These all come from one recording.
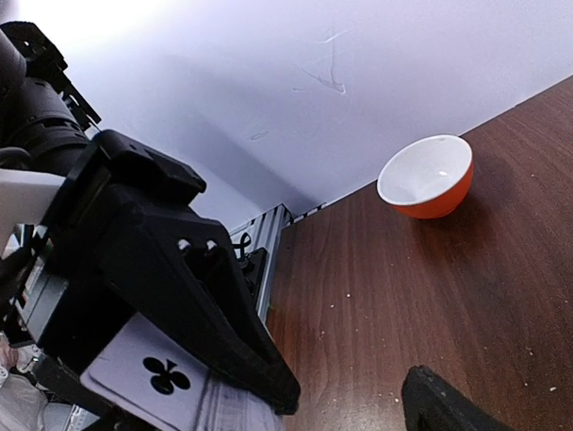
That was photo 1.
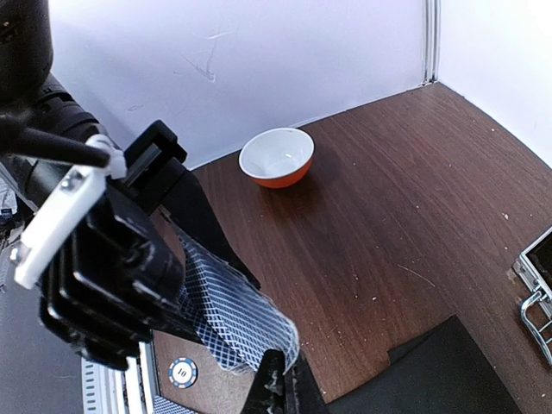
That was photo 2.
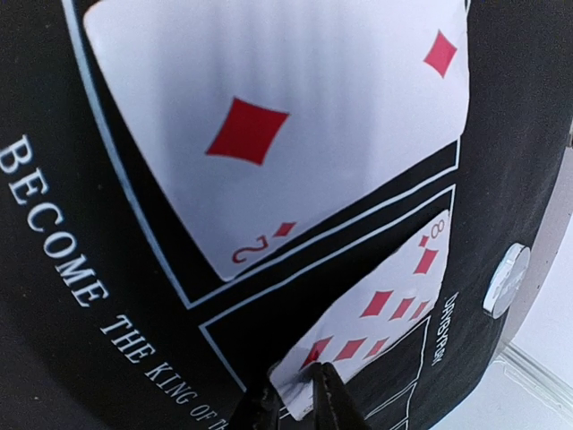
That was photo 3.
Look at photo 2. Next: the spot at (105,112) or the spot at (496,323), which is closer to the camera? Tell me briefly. The spot at (496,323) is nearer.
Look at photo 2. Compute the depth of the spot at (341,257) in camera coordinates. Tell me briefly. About 368 millimetres.
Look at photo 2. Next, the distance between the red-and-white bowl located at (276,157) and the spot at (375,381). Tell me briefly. ~365 millimetres
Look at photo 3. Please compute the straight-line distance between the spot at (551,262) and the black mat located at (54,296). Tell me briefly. Estimated: 638 millimetres.
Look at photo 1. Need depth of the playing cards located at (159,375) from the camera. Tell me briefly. Depth: 74 millimetres.
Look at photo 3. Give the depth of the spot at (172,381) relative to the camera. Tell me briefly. 70 millimetres.
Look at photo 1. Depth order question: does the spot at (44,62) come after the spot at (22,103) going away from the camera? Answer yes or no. Yes.
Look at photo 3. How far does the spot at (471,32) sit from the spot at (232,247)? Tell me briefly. My estimate is 92 millimetres.
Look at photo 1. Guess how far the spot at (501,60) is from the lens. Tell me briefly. I'd say 393 millimetres.
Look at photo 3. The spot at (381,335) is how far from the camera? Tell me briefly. I'd estimate 112 millimetres.
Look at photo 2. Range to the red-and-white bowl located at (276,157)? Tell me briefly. About 485 millimetres.
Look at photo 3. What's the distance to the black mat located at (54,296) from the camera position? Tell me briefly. 46 millimetres, roughly.
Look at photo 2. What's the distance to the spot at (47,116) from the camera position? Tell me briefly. About 106 millimetres from the camera.
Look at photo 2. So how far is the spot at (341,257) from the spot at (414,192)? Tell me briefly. Best guess: 152 millimetres.
